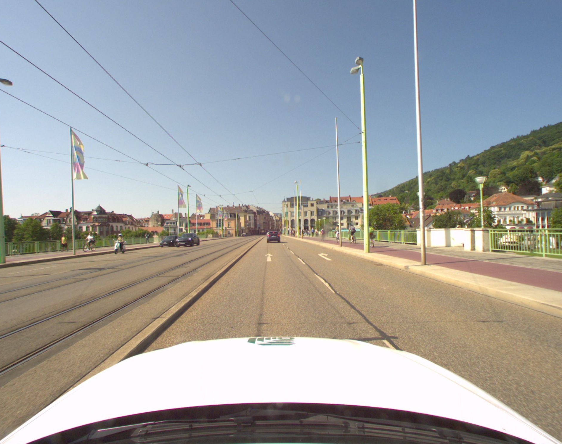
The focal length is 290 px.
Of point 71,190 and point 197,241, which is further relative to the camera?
point 197,241

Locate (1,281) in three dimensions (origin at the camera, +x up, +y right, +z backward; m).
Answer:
(-2.14, -10.20, -9.89)

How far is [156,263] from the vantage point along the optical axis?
1323 centimetres

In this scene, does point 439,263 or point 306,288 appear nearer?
point 306,288

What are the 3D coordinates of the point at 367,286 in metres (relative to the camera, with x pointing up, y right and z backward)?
(-1.69, 2.24, -7.64)

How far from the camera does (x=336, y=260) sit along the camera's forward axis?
14.2 m

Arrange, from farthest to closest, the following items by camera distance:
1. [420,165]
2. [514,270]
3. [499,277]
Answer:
[420,165] > [514,270] > [499,277]

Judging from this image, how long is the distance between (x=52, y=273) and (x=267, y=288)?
9930mm

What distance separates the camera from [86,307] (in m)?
5.60

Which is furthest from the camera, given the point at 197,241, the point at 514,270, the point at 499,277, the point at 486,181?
the point at 197,241

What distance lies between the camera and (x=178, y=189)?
48.4 metres

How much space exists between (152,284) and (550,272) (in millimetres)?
10633

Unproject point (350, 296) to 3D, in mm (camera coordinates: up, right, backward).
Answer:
(-1667, 1556, -6549)

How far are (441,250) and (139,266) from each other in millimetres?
14619

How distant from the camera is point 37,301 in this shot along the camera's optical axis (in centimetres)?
606

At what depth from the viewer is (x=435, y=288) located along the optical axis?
736 cm

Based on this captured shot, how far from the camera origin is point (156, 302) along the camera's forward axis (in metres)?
5.85

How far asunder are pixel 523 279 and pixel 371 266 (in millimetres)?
5142

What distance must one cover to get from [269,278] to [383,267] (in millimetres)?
4846

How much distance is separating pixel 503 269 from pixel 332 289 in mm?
5326

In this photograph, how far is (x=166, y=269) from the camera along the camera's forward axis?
1110cm

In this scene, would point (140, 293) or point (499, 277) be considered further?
point (499, 277)

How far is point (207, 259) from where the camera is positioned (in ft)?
48.6
